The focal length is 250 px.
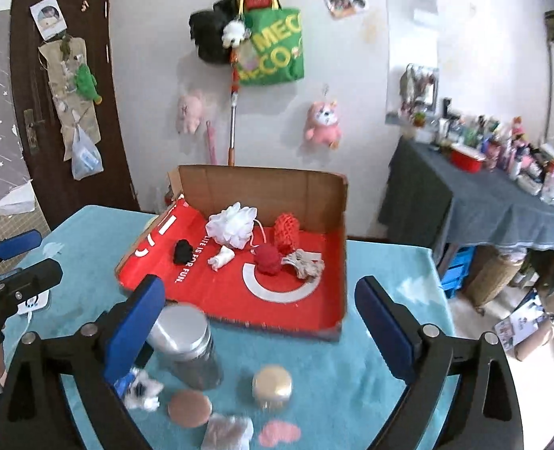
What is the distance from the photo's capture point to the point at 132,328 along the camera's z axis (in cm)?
7.4

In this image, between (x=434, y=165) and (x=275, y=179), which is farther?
(x=434, y=165)

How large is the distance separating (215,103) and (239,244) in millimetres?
1108

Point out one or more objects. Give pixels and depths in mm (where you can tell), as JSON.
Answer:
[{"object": "beige rope toy", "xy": [304, 262]}, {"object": "lidded jar", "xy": [185, 344], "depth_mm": 189}, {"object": "open cardboard box", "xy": [341, 274]}, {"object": "red plush", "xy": [267, 260], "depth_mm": 421}, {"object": "white mesh pouf", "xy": [231, 223]}, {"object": "small jar", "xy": [272, 387], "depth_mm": 202}]

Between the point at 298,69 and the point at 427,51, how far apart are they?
2.360 feet

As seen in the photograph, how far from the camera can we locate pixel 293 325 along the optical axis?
1.117ft

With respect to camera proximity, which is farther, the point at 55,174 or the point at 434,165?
the point at 55,174

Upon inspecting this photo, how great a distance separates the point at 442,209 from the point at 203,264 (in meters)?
0.722

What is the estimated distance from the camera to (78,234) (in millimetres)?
506

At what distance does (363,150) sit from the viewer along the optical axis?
125.1 centimetres

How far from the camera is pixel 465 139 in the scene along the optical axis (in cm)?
92.7

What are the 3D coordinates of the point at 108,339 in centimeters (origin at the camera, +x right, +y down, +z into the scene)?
(-5.3, 3.8, 5.9)

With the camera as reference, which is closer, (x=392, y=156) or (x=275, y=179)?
(x=275, y=179)

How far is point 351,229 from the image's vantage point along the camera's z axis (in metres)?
1.551

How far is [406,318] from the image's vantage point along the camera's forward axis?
0.254 feet

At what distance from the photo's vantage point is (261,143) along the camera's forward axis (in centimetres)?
134.6

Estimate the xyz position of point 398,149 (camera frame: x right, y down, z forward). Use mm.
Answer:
(657, -391, 1163)

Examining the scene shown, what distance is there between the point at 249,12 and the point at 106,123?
1.192m
